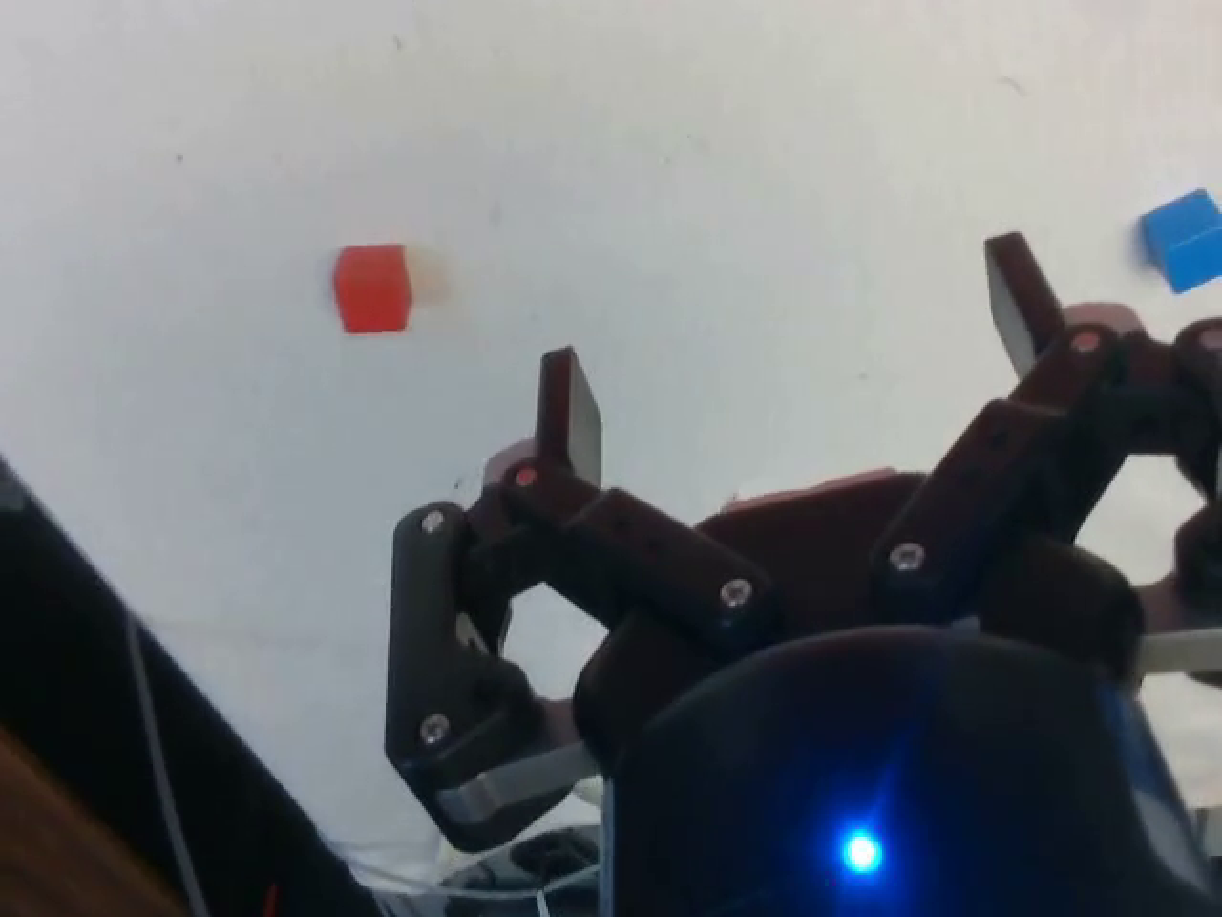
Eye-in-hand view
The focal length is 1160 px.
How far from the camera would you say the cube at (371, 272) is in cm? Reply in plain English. Maybe 52.7 cm.
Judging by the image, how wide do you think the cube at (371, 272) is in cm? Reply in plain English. Somewhere near 3.3 cm.
